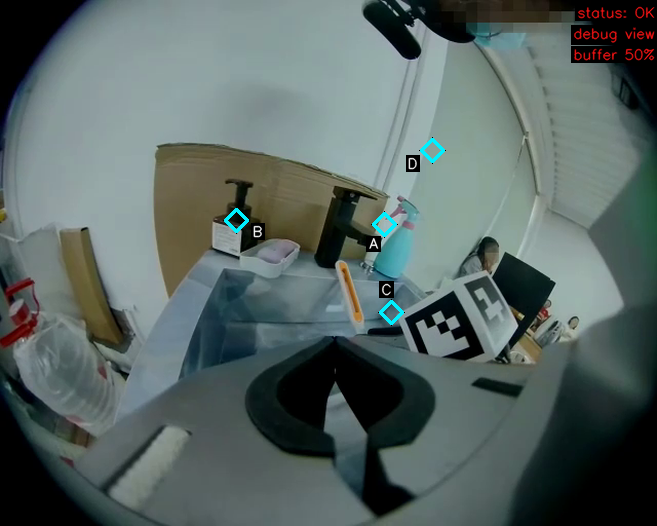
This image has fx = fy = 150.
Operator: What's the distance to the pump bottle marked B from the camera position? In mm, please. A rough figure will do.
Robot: About 243 millimeters.
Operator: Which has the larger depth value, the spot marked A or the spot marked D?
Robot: The spot marked D.
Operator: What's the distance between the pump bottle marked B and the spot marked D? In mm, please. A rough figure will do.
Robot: About 863 millimeters.
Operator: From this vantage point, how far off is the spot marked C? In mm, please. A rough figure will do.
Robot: About 406 millimeters.
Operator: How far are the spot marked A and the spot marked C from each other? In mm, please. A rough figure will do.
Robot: About 253 millimeters.
